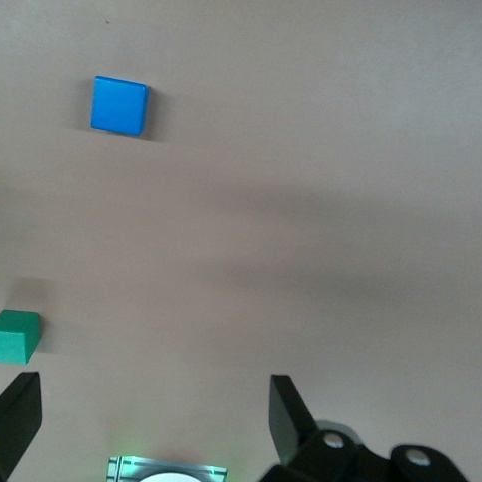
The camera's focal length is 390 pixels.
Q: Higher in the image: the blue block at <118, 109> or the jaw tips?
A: The blue block at <118, 109>.
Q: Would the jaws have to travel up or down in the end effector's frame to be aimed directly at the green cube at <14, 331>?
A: Down.
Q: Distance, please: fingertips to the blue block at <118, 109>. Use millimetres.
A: ~302 mm.
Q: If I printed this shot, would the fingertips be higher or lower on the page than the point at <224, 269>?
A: Lower.
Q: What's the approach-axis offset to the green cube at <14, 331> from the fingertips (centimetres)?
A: ~32.0 cm.
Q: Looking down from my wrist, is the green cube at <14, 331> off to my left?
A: Yes.
